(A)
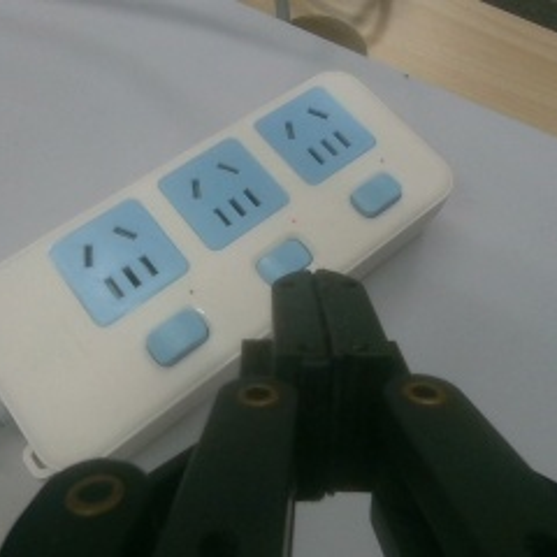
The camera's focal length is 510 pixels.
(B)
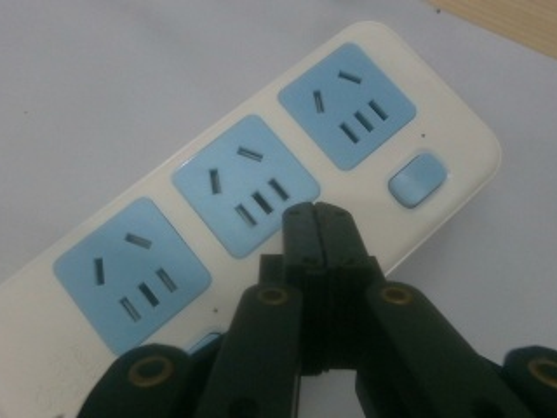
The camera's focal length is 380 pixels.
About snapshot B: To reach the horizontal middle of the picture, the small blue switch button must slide left.
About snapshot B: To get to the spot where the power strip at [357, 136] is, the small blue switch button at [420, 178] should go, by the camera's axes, 1.9 cm left, 1.3 cm up and 0.3 cm forward.
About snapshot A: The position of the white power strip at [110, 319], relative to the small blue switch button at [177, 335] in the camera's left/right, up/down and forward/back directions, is 2.1 cm left, 0.5 cm up and 0.1 cm forward.
